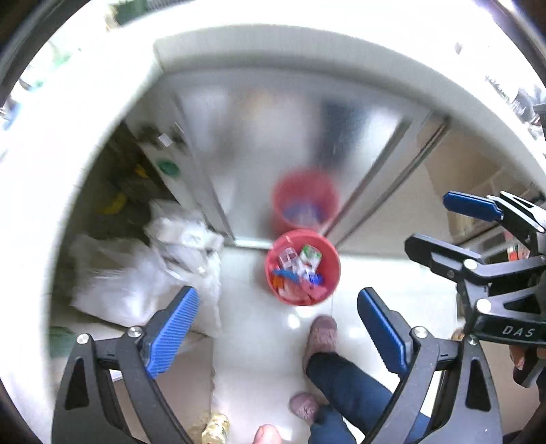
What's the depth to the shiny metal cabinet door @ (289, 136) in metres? about 0.279 meters
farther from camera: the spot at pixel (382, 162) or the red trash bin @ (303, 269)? the red trash bin @ (303, 269)
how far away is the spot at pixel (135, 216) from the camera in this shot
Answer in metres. about 0.434 meters
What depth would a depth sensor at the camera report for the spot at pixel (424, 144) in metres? about 0.238 meters
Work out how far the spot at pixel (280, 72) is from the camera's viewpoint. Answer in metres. about 0.176 meters
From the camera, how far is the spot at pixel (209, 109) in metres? about 0.231 meters
